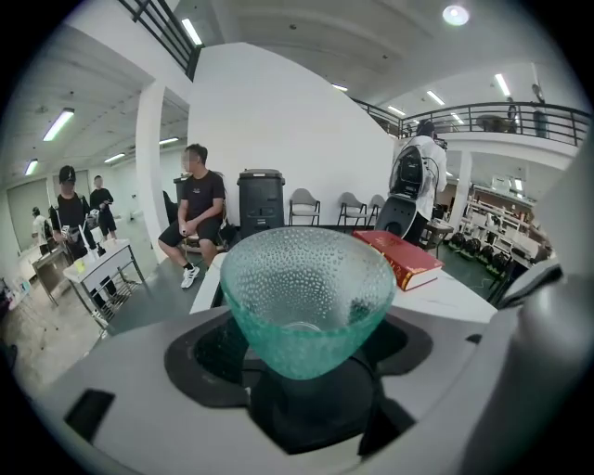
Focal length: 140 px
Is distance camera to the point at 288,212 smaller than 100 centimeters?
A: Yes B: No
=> B
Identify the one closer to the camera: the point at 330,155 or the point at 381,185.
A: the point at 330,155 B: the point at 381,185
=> A
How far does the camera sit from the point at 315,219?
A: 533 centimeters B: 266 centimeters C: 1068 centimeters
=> B
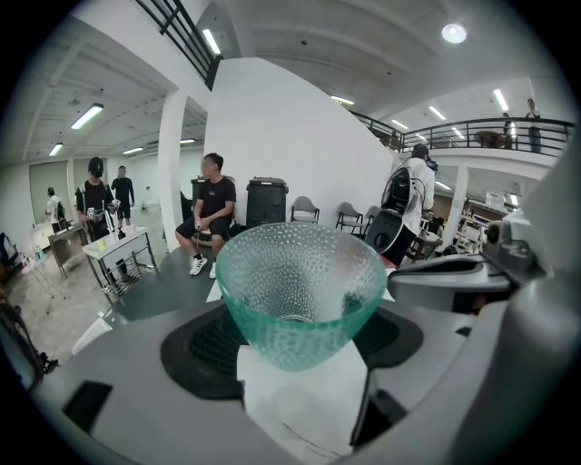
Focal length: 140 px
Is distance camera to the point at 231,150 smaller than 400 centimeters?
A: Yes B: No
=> A
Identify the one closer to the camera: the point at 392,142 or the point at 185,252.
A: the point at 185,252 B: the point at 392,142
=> A
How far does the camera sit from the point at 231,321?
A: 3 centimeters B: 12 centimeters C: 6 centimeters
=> C
